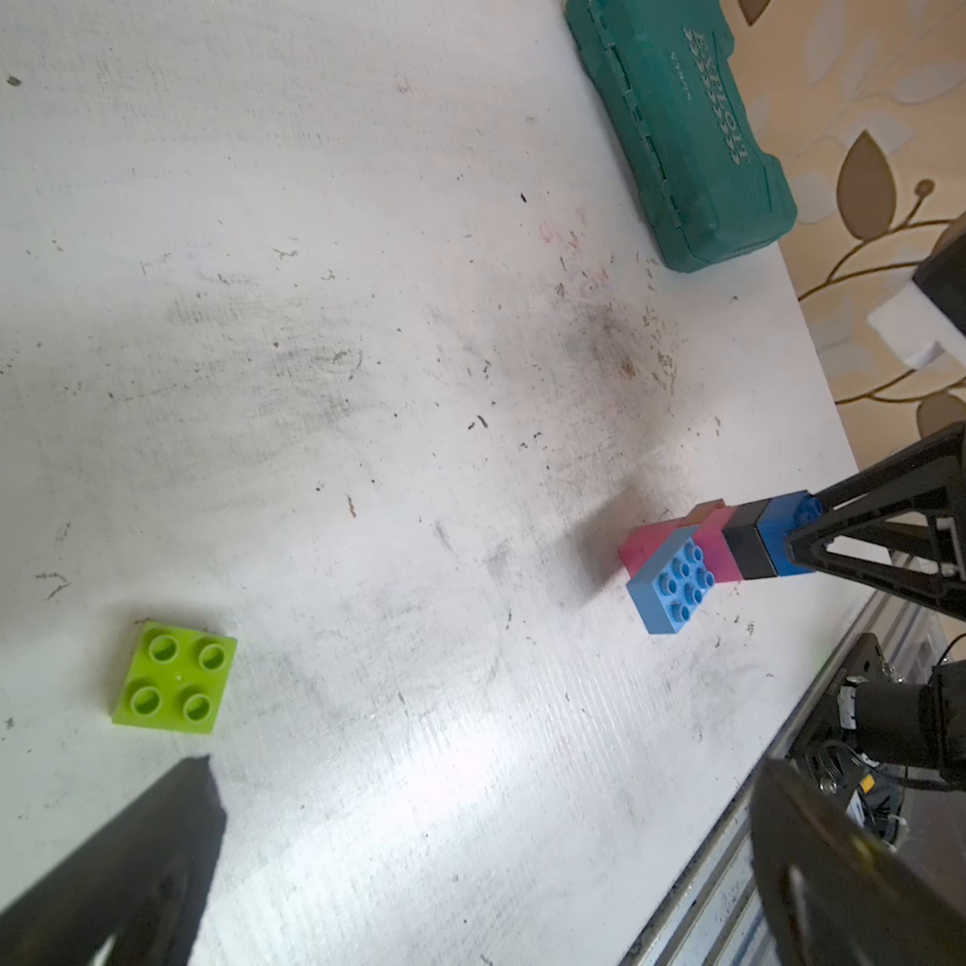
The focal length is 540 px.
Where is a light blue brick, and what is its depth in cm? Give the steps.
Pixel: (672, 585)
Edges: (642, 618), (702, 553)
Size in the image = √((702 − 642)² + (618 − 553)²) = 88 px
Actual size ≈ 5.2 cm
Depth = focal length × actual size ÷ size in the image = 540 × 5.2 ÷ 88 = 31.9 cm
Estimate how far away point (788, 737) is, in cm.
43.6
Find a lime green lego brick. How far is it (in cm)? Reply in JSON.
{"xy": [173, 689], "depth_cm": 18.7}
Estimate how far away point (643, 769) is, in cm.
33.6
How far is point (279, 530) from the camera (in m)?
0.238
